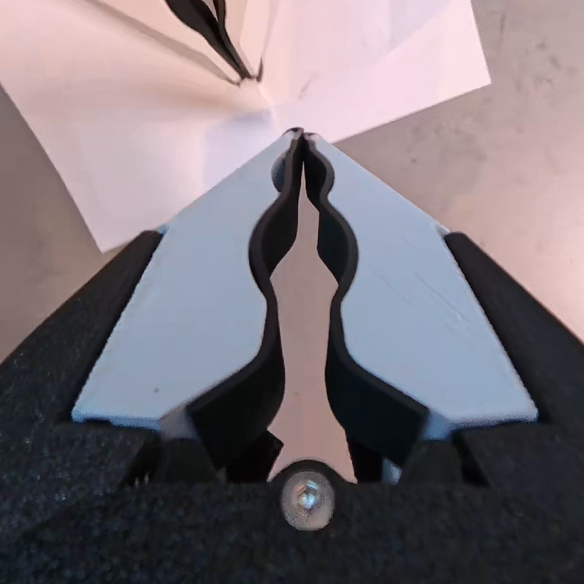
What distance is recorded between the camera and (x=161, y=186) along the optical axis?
0.549ft

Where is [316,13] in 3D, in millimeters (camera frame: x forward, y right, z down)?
(144, 8, -93)

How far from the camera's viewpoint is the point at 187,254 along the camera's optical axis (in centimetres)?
9.2

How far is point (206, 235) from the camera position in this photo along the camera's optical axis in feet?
0.315

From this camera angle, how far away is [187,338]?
0.257ft

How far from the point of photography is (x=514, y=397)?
7.0cm

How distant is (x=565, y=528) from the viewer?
0.181ft

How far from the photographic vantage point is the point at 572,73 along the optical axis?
0.490 ft

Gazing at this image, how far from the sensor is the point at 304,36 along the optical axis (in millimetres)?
146

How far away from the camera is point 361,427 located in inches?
3.13
